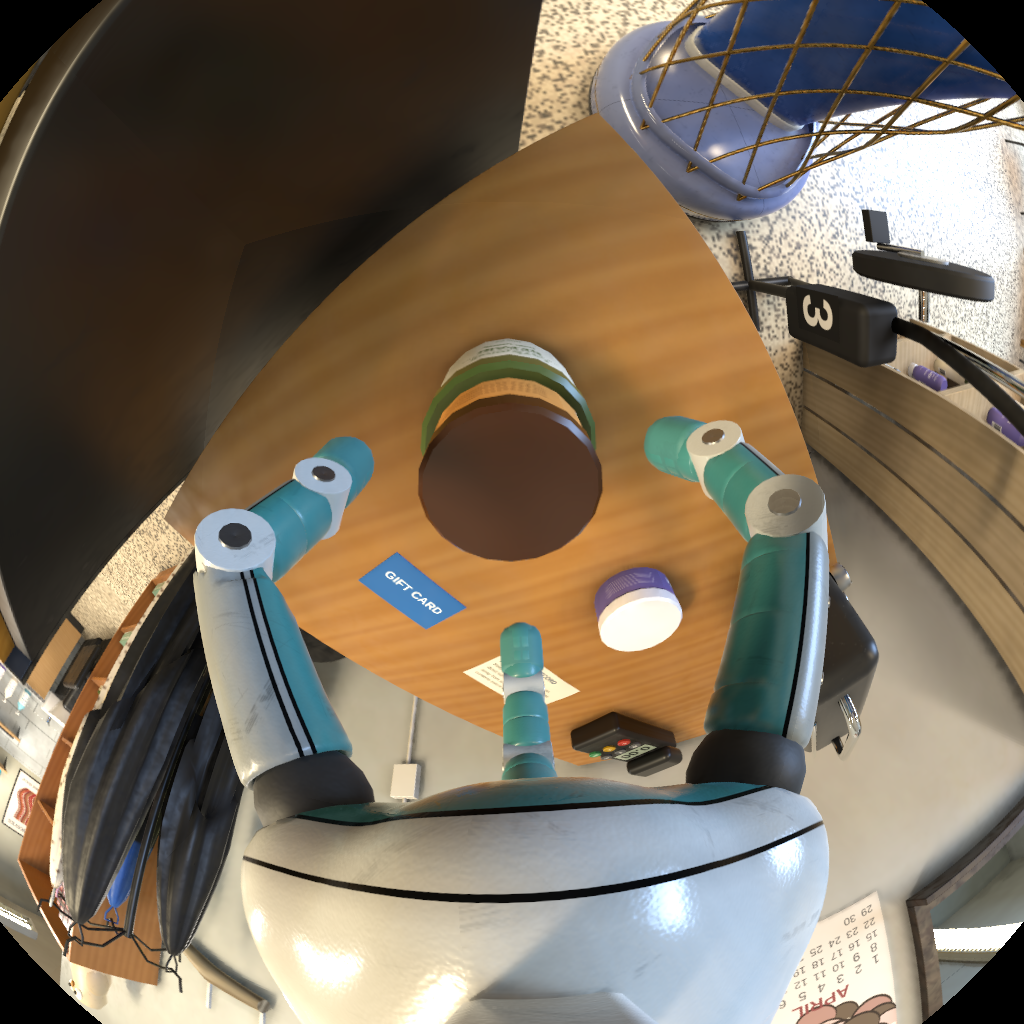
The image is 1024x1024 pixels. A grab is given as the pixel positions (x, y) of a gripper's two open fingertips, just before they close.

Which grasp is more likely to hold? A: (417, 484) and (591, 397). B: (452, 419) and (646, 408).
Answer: A

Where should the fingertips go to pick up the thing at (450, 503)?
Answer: [[410, 460], [605, 453]]

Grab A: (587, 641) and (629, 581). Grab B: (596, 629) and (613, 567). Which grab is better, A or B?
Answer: B

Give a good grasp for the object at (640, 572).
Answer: [[587, 616], [680, 583]]

